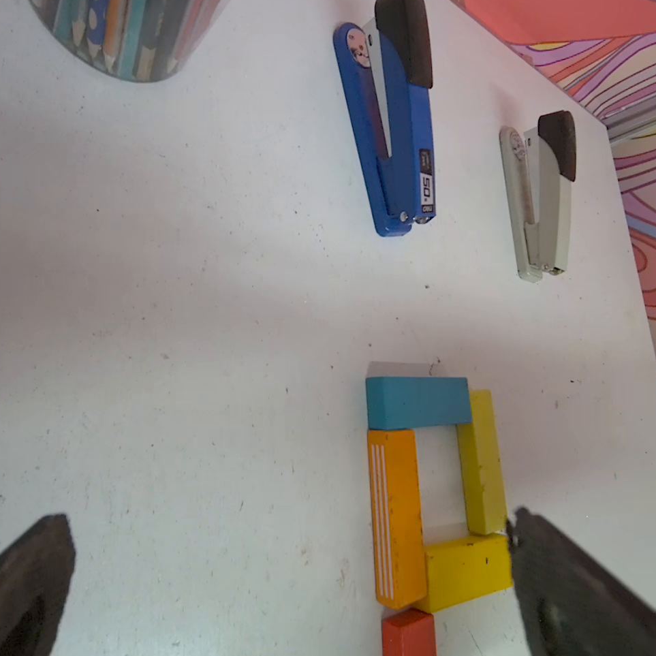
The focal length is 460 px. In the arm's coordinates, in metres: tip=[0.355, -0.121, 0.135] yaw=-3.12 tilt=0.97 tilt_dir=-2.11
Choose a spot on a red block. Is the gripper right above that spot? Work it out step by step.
Red block: at (404, 629)
Where the gripper would land: (108, 493)
Gap right in the picture ≈ 0.162 m
Gap up in the picture ≈ -0.074 m
Picture right, in the arm's axes = (cos(yaw), sin(yaw)) = (cos(-3.12), sin(-3.12)) = (-1.000, -0.022)
Picture up, in the arm's axes = (-sin(yaw), cos(yaw)) = (0.022, -1.000)
Move = gap right * picture right + gap up * picture up = 0.162 * (-1.000, -0.022) + (-0.074) * (0.022, -1.000) = (-0.164, 0.070) m
Goal = tip + move = (0.355, -0.121) + (-0.164, 0.070) = (0.191, -0.051) m
Distance to move = sqrt((-0.164)^2 + 0.070^2) = 0.178 m
Lined up (within 0.02 m)? 0.178 >= 0.02, so no
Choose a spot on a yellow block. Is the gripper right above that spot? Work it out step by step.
Yellow block: at (391, 447)
Where the gripper would land: (108, 493)
Gap right in the picture ≈ 0.154 m
Gap up in the picture ≈ 0.015 m
Picture right, in the arm's axes = (cos(yaw), sin(yaw)) = (cos(-3.12), sin(-3.12)) = (-1.000, -0.022)
Picture up, in the arm's axes = (-sin(yaw), cos(yaw)) = (0.022, -1.000)
Move = gap right * picture right + gap up * picture up = 0.154 * (-1.000, -0.022) + 0.015 * (0.022, -1.000) = (-0.154, -0.018) m
Goal = tip + move = (0.355, -0.121) + (-0.154, -0.018) = (0.201, -0.139) m
Distance to move = sqrt((-0.154)^2 + (-0.018)^2) = 0.155 m
Lined up (within 0.02 m)? 0.155 >= 0.02, so no
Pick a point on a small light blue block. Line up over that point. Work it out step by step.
Small light blue block: at (404, 402)
Where the gripper would land: (108, 493)
Gap right in the picture ≈ 0.165 m
Gap up in the picture ≈ 0.038 m
Picture right, in the arm's axes = (cos(yaw), sin(yaw)) = (cos(-3.12), sin(-3.12)) = (-1.000, -0.022)
Picture up, in the arm's axes = (-sin(yaw), cos(yaw)) = (0.022, -1.000)
Move = gap right * picture right + gap up * picture up = 0.165 * (-1.000, -0.022) + 0.038 * (0.022, -1.000) = (-0.164, -0.042) m
Goal = tip + move = (0.355, -0.121) + (-0.164, -0.042) = (0.191, -0.163) m
Distance to move = sqrt((-0.164)^2 + (-0.042)^2) = 0.169 m
Lined up already (within 0.02 m)? 0.169 >= 0.02, so no
